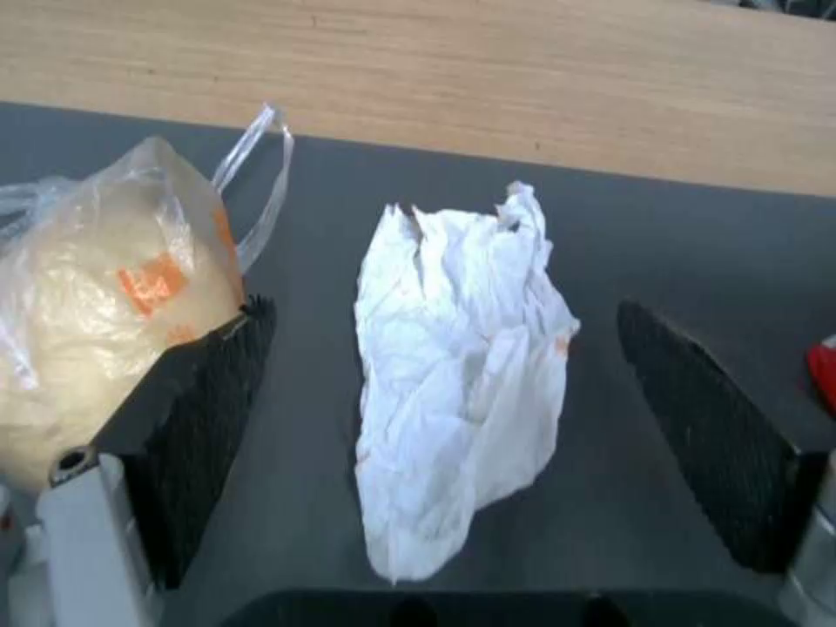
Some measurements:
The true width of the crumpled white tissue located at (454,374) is 8 centimeters.
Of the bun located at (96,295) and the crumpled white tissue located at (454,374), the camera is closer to the bun.
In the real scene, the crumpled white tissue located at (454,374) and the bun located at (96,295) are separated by 11 centimeters, point to point.
